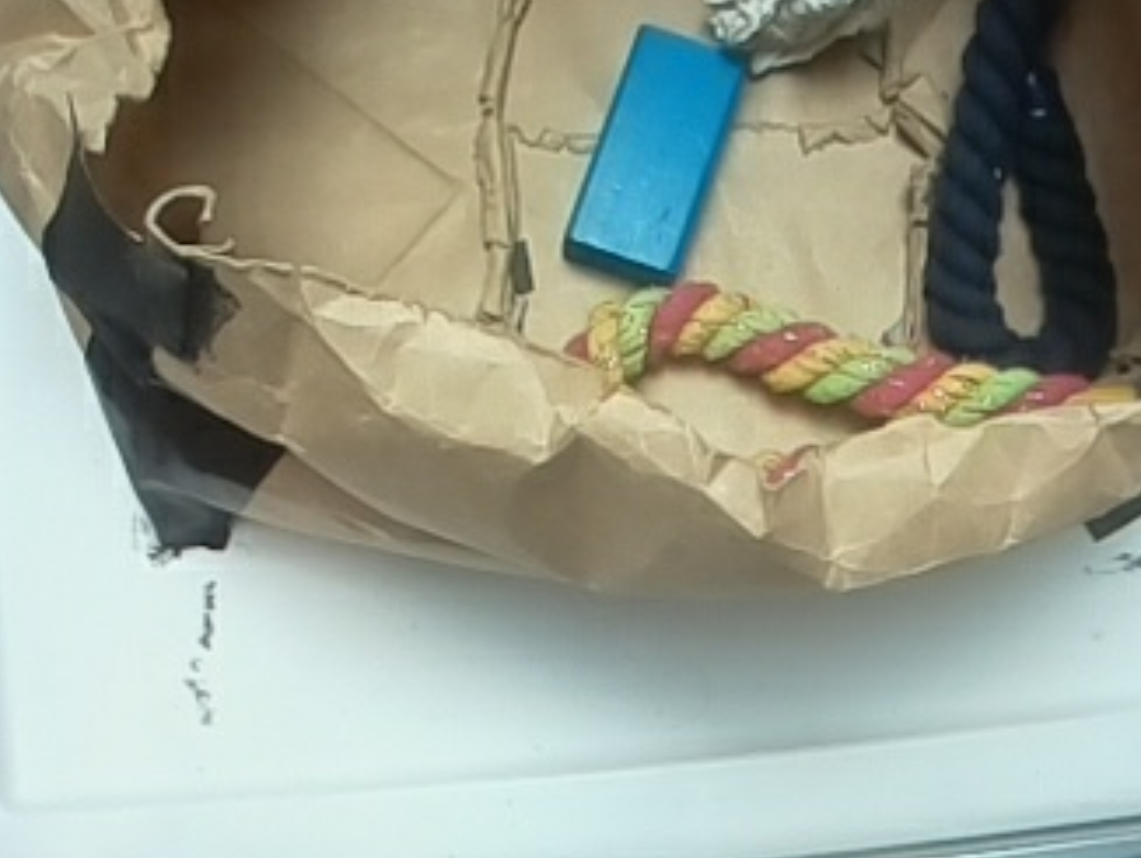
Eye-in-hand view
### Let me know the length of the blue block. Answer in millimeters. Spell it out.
sixty-four millimetres

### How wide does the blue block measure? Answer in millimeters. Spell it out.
thirty millimetres

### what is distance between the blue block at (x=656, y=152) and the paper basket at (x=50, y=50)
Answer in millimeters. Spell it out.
one hundred forty-three millimetres

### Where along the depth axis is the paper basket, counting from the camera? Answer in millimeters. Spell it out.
two hundred one millimetres

